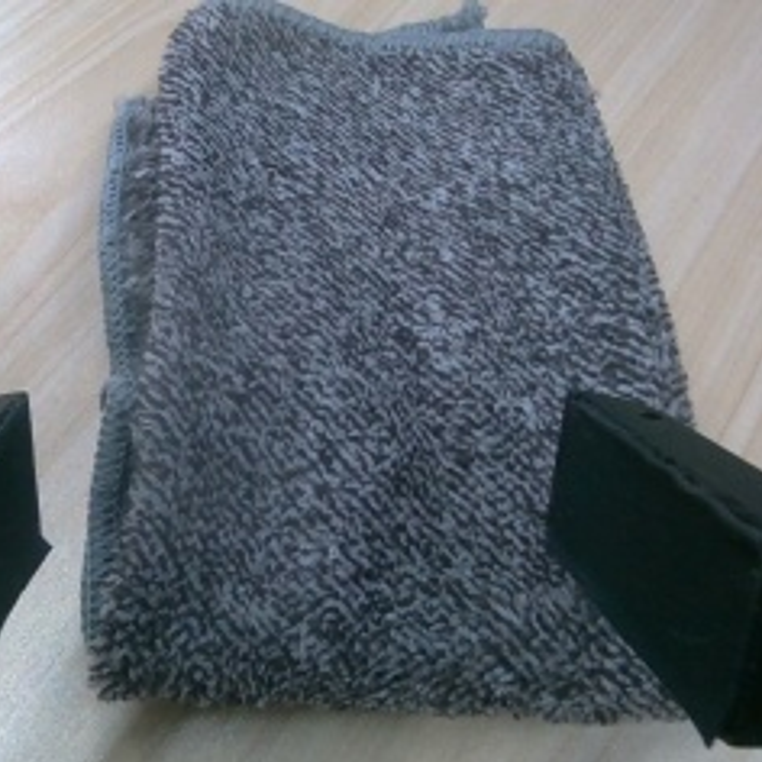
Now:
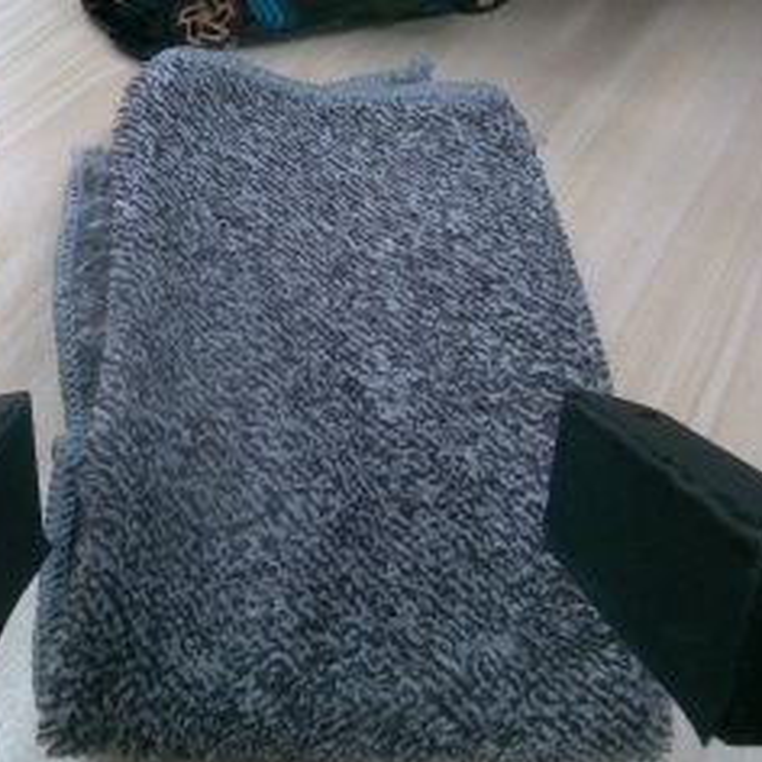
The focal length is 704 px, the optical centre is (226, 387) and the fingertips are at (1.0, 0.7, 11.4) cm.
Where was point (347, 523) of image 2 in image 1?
[402, 472]
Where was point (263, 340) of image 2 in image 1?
[314, 288]
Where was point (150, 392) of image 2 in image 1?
[201, 337]
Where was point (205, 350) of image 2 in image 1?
[255, 298]
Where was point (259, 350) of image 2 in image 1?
[311, 298]
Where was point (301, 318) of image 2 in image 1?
[353, 267]
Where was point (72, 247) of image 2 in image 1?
[118, 195]
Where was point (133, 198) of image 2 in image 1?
[181, 145]
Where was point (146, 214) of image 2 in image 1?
[195, 162]
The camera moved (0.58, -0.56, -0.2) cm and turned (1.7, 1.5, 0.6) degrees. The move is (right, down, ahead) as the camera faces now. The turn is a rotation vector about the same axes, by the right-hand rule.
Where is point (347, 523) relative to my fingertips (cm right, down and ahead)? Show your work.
In image 1: (402, 472)
Lens distortion: small
Without the rotation = (402, 472) rotated by (-1.7, -1.5, -0.6) degrees = (384, 491)
Disparity in x = 384 - 347 = 37 px
Pixels from centre = 384 - 226 = 158 px
Depth = (focal length * move right - pixels from centre * move ahead) / disparity = (704 * 0.58 - 158 * (-0.2)) / 37 = (408.32 - (-31.6)) / 37 = 439.92 / 37 = 11.9 cm
Right of the camera = (x - centre x) * depth / focal length = (347 - 226) * 11.9 / 704 = 2.0 cm
Down from the camera = (y - centre y) * depth / focal length = (523 - 387) * 11.9 / 704 = 2.3 cm
Offset = (right, down, depth) - fingertips = (2.0, 2.3, 11.9) - (1.0, 0.7, 11.4) = (1.0, 1.6, 0.5) cm
If I closed now, would that point be between the fingertips? maybe
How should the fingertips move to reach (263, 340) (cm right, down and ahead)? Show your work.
In image 1: (314, 288)
Lens distortion: small
Without the rotation = (314, 288) rotated by (-1.7, -1.5, -0.6) degrees = (294, 309)
Disparity in x = 294 - 263 = 31 px
Pixels from centre = 294 - 226 = 68 px
Depth = (focal length * move right - pixels from centre * move ahead) / disparity = (704 * 0.58 - 68 * (-0.2)) / 31 = (408.32 - (-13.6)) / 31 = 421.92 / 31 = 13.6 cm
Right of the camera = (x - centre x) * depth / focal length = (263 - 226) * 13.6 / 704 = 0.7 cm
Down from the camera = (y - centre y) * depth / focal length = (340 - 387) * 13.6 / 704 = -0.9 cm
Offset = (right, down, depth) - fingertips = (0.7, -0.9, 13.6) - (1.0, 0.7, 11.4) = (-0.3, -1.6, 2.2) cm
If I closed now, would that point be between the fingertips? no
